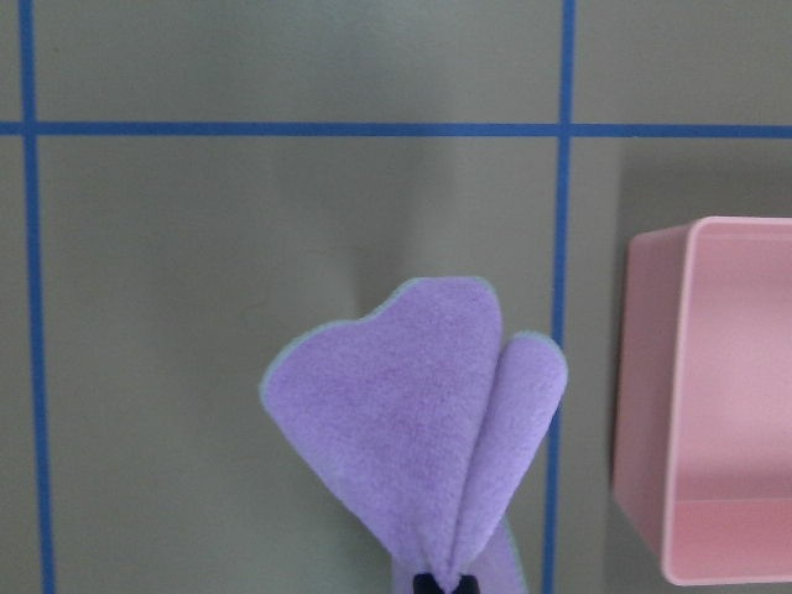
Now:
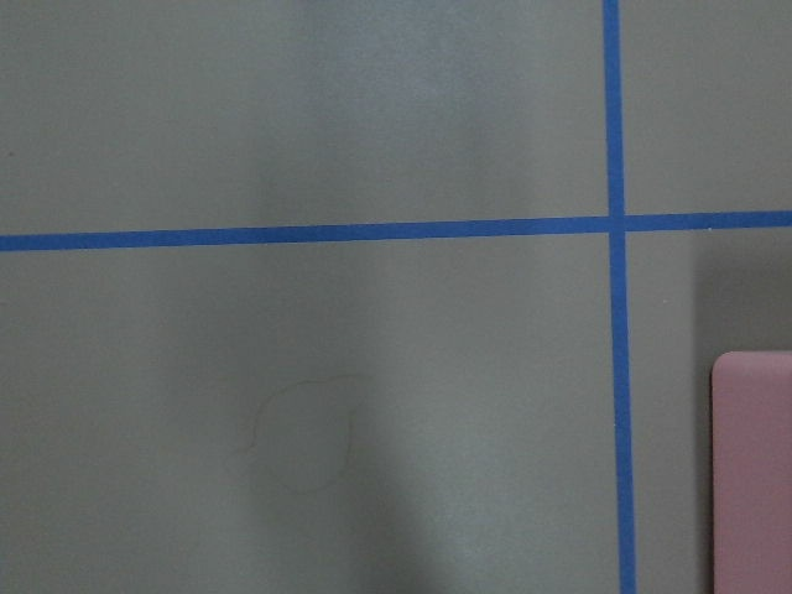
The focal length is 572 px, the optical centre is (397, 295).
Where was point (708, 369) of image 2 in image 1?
[624, 247]
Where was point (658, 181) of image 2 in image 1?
[598, 97]
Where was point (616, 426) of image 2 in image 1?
[554, 288]
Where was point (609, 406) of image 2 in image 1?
[549, 273]
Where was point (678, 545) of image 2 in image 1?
[594, 379]
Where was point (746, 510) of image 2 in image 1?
[643, 343]
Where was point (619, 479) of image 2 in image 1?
[553, 329]
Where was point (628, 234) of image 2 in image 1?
[572, 138]
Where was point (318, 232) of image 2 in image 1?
[326, 123]
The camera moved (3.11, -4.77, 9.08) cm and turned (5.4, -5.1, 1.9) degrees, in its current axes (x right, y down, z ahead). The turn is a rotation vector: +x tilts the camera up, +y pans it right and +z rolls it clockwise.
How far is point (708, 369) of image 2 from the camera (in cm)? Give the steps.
In image 1: (624, 247)
Lens distortion: small
With the camera's turn undone = (624, 247) rotated by (-5.4, 5.1, -1.9) degrees = (683, 292)
Parallax in y = 292 − 369 = -77 px
Pixels from centre = 292 − 295 = -3 px
Depth = (focal length × move down − pixels from centre × move ahead) / parallax = (572 × (-4.77) − (-3) × 9.08) / (-77) = (-2728.44 − (-27.24)) / (-77) = -2701.2 / (-77) = 35.1 cm
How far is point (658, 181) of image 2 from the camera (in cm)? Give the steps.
In image 1: (598, 97)
Lens distortion: small
With the camera's turn undone = (598, 97) rotated by (-5.4, 5.1, -1.9) degrees = (645, 142)
Parallax in y = 142 − 181 = -39 px
Pixels from centre = 142 − 295 = -153 px
Depth = (focal length × move down − pixels from centre × move ahead) / parallax = (572 × (-4.77) − (-153) × 9.08) / (-39) = (-2728.44 − (-1389.24)) / (-39) = -1339.2 / (-39) = 34.3 cm
